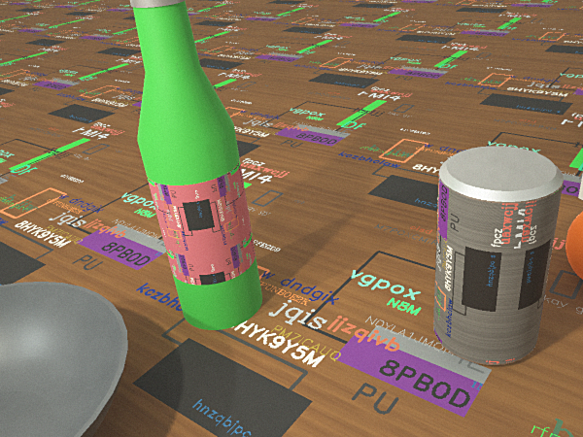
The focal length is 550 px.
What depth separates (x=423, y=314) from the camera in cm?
38.5

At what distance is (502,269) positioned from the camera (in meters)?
0.296

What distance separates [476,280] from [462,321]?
34mm

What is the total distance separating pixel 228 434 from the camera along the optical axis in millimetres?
316

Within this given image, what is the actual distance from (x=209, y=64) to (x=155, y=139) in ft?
2.513

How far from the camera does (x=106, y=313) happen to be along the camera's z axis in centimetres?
35.3

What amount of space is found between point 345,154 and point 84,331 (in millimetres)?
363

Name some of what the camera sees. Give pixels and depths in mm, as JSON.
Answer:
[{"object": "can", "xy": [494, 252], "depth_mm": 292}, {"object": "bottle", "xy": [191, 161], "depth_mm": 331}]

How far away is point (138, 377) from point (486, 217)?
23.9 cm

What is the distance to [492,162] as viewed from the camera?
30.7 cm

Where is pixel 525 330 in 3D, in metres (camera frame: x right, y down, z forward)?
(0.139, 0.067, 0.321)

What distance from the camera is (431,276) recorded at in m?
0.421

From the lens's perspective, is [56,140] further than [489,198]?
Yes

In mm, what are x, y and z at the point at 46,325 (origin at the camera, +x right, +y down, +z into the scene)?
(-163, 72, 379)

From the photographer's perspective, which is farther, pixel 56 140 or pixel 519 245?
pixel 56 140

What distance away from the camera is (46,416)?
0.339m

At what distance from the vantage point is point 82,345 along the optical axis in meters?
0.364
